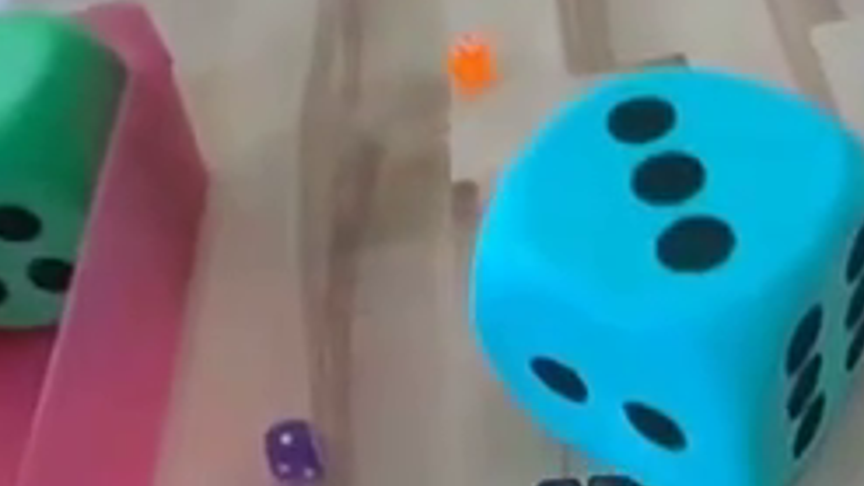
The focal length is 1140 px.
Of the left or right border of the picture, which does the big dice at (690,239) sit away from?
left
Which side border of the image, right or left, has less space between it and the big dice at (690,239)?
right
